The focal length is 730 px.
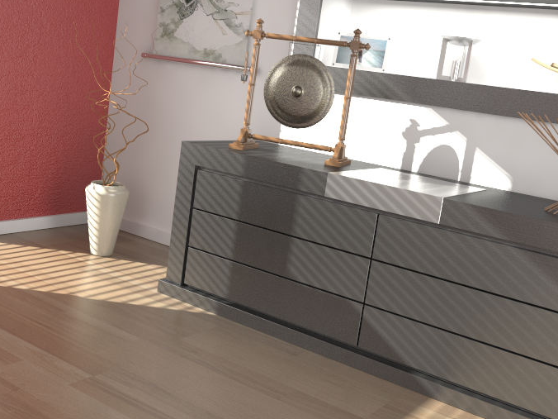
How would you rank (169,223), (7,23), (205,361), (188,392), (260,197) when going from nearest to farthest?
(188,392) < (205,361) < (260,197) < (7,23) < (169,223)

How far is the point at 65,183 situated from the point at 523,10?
7.41 feet

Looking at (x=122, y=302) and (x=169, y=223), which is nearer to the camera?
(x=122, y=302)

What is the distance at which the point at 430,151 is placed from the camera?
2.83m

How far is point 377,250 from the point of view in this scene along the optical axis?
7.76ft

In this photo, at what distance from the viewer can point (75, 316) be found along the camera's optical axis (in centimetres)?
250

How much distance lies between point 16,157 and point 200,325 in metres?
1.38

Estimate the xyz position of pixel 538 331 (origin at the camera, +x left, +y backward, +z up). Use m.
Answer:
(-0.73, -2.11, -0.34)

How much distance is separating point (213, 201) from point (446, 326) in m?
0.96

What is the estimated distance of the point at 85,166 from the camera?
373 centimetres

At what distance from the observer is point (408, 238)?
2304 mm

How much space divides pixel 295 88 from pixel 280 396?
1.14 m

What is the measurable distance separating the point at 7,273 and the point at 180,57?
4.24 ft

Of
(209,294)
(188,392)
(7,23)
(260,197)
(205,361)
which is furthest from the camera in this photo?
(7,23)

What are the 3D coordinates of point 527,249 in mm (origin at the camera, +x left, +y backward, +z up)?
(-702, -2122, -113)

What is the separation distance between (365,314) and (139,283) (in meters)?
1.01

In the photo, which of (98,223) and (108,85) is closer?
(98,223)

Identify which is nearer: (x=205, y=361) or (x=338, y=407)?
(x=338, y=407)

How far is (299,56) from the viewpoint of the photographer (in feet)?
8.91

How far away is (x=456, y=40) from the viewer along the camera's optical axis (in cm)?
282

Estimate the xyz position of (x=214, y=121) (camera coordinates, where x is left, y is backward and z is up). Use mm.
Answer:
(303, -3394, 409)

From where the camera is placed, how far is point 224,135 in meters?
3.37

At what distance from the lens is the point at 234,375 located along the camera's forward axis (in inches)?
87.7
